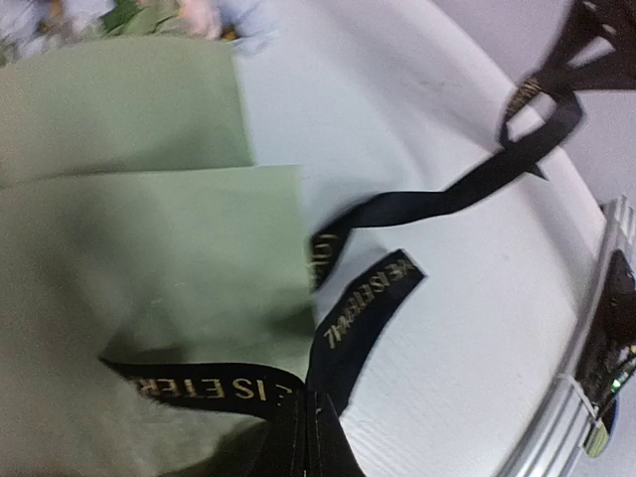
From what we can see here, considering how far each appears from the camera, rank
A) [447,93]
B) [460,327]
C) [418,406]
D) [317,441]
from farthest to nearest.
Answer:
1. [447,93]
2. [460,327]
3. [418,406]
4. [317,441]

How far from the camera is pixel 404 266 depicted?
0.699ft

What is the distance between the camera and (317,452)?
6.2 cm

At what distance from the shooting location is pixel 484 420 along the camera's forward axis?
21.2 centimetres

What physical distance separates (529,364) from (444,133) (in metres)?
0.216

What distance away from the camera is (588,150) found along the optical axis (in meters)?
0.346

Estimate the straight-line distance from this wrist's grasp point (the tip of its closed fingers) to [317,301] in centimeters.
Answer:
10.5

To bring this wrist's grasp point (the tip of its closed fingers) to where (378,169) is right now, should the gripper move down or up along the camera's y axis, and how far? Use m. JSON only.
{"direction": "up", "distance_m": 0.097}

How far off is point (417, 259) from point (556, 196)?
21.3 cm

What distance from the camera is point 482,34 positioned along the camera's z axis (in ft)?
1.137

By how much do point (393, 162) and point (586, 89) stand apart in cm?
15.3

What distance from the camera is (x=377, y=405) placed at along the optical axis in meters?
0.195

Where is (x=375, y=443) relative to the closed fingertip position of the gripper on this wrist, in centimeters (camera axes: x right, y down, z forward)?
(4.2, 8.5, 9.4)

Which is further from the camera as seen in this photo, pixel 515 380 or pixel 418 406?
pixel 515 380

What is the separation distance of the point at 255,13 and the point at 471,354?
0.331 meters

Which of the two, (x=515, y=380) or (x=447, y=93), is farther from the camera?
(x=447, y=93)

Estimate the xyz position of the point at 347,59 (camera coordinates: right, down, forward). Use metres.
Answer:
(0.032, -0.148, 0.263)

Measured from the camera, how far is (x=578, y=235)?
29.9 centimetres

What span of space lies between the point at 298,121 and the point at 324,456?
0.214 meters

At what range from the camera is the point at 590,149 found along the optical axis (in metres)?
0.344

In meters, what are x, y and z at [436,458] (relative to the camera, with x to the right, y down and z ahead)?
(0.092, 0.163, 0.194)

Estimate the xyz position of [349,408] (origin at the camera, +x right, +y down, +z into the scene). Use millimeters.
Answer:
(25, 109, 190)

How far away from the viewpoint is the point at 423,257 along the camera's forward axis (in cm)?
23.1

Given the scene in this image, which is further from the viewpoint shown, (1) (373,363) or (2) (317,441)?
(1) (373,363)

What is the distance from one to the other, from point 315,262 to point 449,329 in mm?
112

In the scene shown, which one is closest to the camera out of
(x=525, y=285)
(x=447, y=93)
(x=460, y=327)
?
(x=460, y=327)

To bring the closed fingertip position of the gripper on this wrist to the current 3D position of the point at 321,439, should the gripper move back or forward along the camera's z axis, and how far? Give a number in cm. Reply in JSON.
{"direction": "back", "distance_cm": 2.7}
